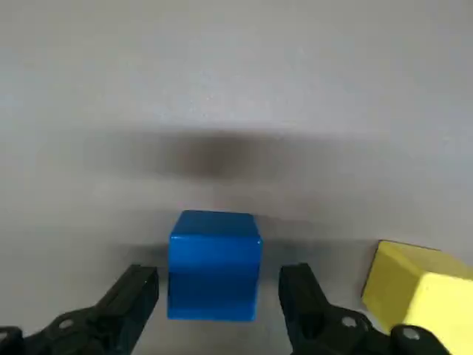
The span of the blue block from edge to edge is 0.05 metres.
